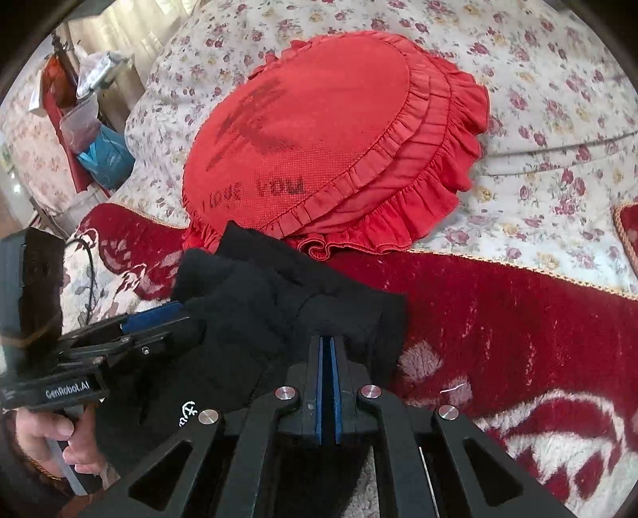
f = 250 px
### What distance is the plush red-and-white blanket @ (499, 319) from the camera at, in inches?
4.6in

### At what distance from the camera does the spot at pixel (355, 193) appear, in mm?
192mm

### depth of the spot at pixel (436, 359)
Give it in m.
0.115m

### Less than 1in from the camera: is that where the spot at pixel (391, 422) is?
No

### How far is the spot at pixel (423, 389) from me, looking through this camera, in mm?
107mm

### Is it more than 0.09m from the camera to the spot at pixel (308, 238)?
Yes

